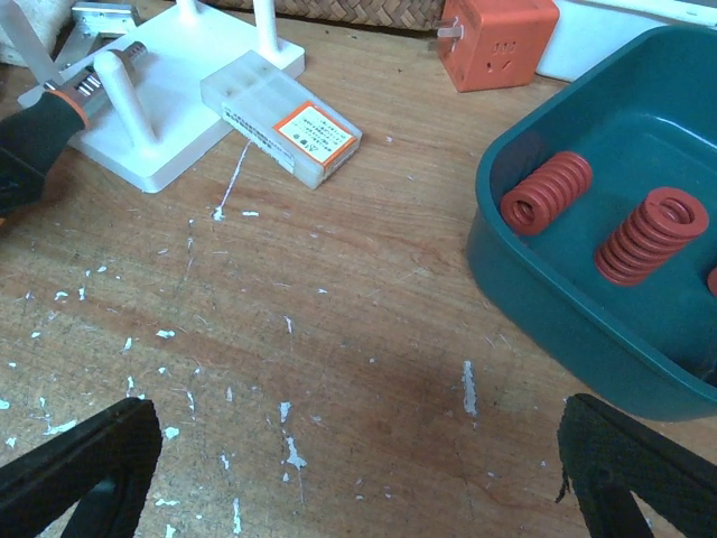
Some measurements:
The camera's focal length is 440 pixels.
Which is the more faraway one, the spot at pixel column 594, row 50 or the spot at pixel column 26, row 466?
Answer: The spot at pixel column 594, row 50
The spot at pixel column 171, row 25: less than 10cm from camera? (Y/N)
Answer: N
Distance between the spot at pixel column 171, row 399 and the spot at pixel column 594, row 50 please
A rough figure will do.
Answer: 36cm
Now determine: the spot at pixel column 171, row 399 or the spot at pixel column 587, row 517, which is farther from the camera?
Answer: The spot at pixel column 171, row 399
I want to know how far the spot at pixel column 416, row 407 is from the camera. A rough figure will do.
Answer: 21cm
